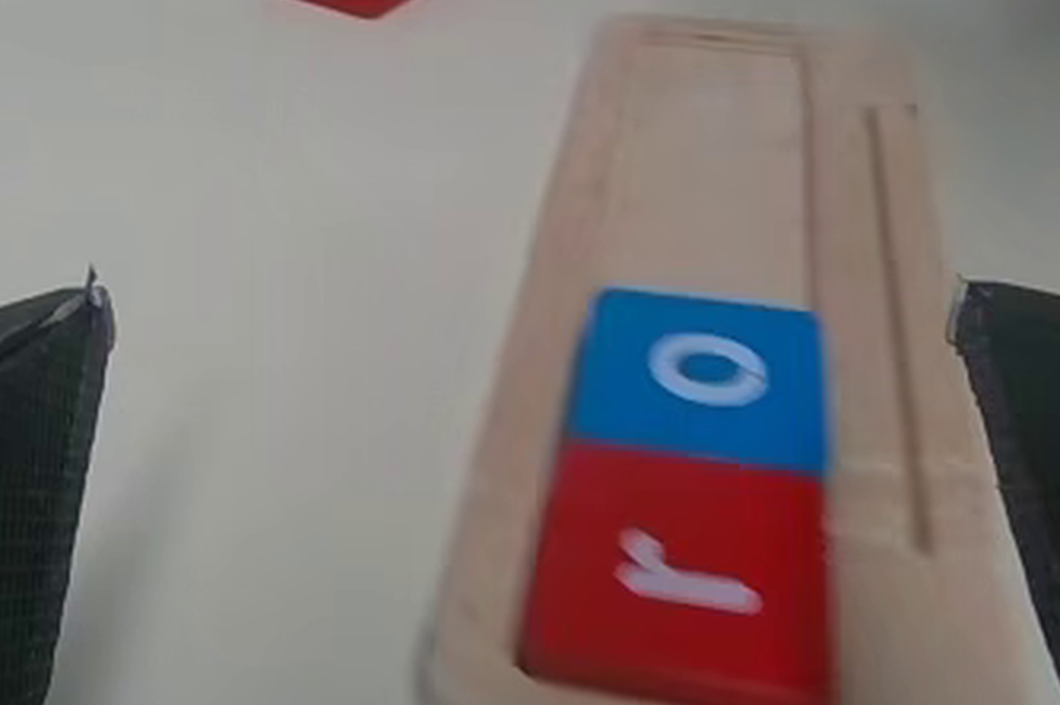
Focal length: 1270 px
Input: Width across the blue square tile at (693, 376), please.
Output: About 3.1 cm, judging by the image.
Input: what is distance of the long pale wooden tray at (741, 163) to the camera
Output: It's roughly 21.5 cm from the lens.
Input: What's the depth to the blue square tile at (693, 376)?
Output: 16.0 cm or so.
